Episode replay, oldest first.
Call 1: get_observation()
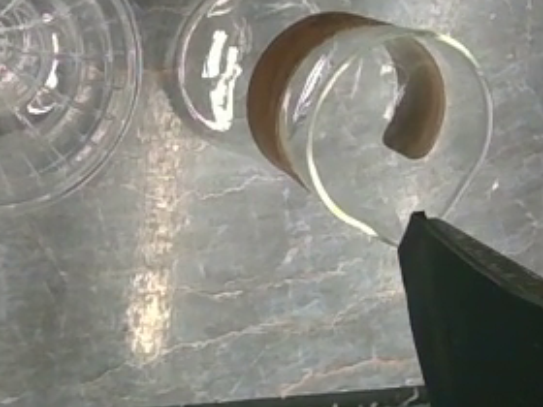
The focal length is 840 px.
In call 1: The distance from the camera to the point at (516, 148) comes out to 488mm.
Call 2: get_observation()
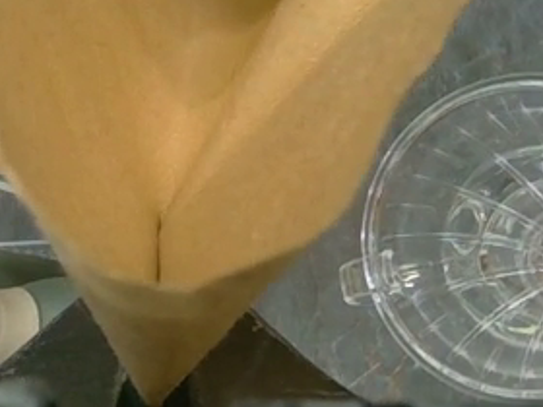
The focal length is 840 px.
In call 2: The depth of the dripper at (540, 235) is 374mm.
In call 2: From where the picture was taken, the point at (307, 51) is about 100mm away.
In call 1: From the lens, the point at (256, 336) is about 461mm away.
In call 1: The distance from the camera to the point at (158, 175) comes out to 407mm.
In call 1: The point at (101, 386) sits 434mm from the camera.
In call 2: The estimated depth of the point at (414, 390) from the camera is 509mm.
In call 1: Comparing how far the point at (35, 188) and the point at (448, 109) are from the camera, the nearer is the point at (448, 109).
